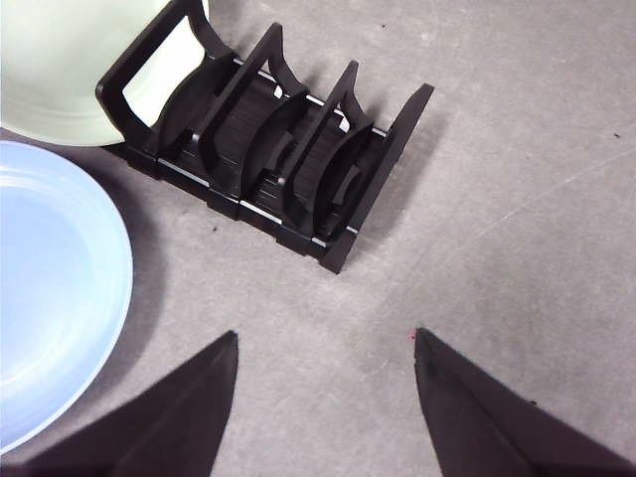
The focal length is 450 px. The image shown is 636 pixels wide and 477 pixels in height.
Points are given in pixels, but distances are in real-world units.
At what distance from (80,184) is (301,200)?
143 millimetres

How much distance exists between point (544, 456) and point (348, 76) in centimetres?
26.1

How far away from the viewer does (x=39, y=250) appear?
295 millimetres

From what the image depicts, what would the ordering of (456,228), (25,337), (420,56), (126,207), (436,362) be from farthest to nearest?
(420,56) > (456,228) > (126,207) > (25,337) > (436,362)

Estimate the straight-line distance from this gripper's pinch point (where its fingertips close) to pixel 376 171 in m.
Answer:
0.16

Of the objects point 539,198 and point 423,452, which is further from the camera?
point 539,198

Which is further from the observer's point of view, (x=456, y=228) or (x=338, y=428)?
(x=456, y=228)

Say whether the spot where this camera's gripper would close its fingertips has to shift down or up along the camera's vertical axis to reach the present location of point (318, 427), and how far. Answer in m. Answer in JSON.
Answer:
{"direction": "down", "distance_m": 0.091}

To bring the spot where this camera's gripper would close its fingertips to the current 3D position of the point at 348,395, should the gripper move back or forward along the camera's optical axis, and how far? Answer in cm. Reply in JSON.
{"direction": "forward", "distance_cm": 17.0}

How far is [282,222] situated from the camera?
30.4cm

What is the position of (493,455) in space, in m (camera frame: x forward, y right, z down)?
(0.076, 0.028, 0.037)

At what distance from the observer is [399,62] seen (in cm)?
39.4

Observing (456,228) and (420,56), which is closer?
(456,228)

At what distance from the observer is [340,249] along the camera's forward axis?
0.28m

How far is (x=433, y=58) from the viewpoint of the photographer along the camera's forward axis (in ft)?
1.31

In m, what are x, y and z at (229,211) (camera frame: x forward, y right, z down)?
(0.318, -0.069, -0.019)

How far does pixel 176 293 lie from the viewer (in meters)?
0.30

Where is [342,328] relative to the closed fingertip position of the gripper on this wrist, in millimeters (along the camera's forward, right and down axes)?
(185, 10, 33)

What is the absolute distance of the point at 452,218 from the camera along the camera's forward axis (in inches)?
13.65

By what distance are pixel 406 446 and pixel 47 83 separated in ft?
1.10

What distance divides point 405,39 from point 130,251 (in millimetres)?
296

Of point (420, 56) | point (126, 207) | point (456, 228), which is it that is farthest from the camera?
point (420, 56)

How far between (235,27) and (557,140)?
0.959 feet

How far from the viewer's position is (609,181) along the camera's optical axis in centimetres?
37.4

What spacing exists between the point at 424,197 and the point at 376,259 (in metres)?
0.07

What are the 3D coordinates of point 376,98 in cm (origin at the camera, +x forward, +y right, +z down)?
(37.8, 4.2, -11.7)

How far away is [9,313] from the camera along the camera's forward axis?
279 mm
